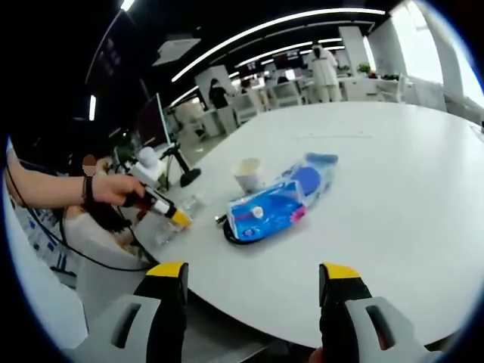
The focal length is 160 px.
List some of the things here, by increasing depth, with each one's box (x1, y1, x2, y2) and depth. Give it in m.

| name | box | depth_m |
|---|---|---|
| blue plastic package | [227, 180, 306, 243] | 0.276 |
| blue plastic package | [275, 153, 338, 207] | 0.351 |
| white paper cup | [233, 158, 265, 194] | 0.358 |
| black monitor | [135, 94, 172, 148] | 0.602 |
| black monitor | [274, 49, 303, 70] | 2.307 |
| white chair | [269, 82, 303, 108] | 2.409 |
| white chair | [231, 94, 259, 125] | 2.642 |
| black monitor | [237, 60, 264, 78] | 2.722 |

